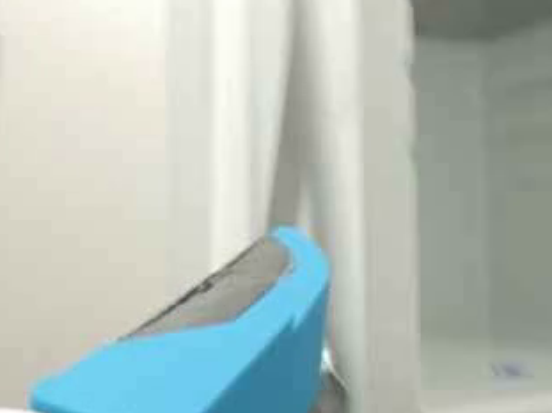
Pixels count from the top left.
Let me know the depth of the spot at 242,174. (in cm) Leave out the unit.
37.8
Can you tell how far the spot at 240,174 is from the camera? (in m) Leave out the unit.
0.378
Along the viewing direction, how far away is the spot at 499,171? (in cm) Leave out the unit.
69.5
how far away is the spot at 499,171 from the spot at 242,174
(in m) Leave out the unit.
0.384
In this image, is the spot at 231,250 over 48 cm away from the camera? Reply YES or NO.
NO
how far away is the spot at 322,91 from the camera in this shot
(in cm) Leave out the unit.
42.1
